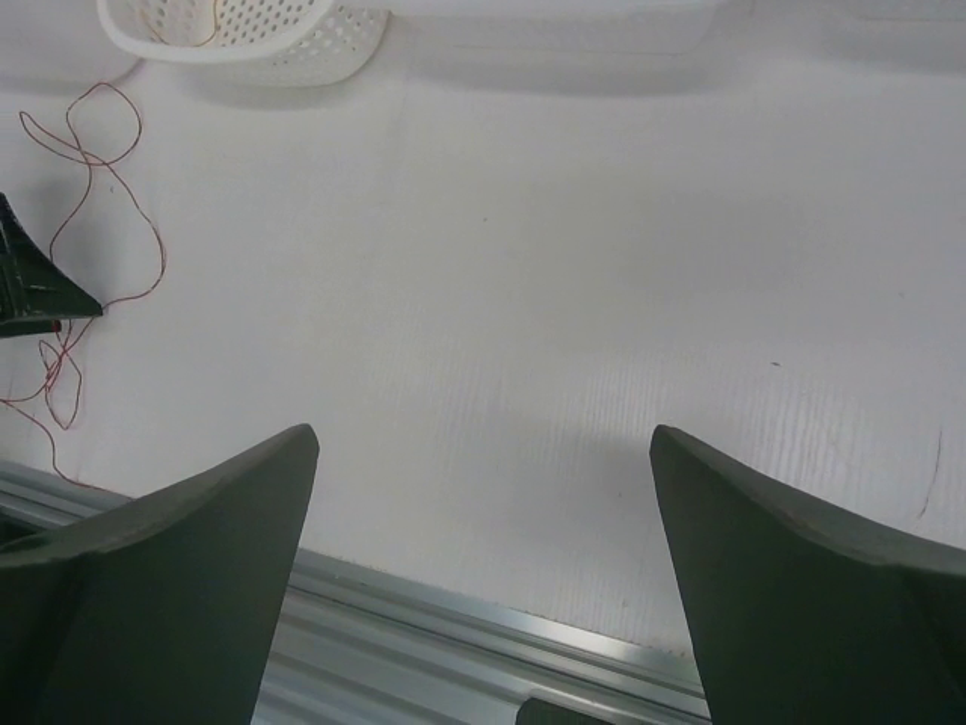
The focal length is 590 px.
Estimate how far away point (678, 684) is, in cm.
34.9
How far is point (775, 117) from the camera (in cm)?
36.2
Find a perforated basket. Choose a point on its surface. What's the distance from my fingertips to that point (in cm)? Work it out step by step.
Where the fingertips would meet: at (479, 440), depth ≈ 14.9 cm
Perforated basket: at (166, 29), depth ≈ 49.8 cm
Ahead = object depth - fingertip depth = 49.8 - 14.9 = 34.9 cm
Right of the fingertips ≈ -27.0 cm
Down from the fingertips ≈ -30.9 cm
Straight-line distance = √(ahead² + right² + down²) = √(34.9² + (-27.0)² + (-30.9)²) = 53.9 cm
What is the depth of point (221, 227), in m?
0.50
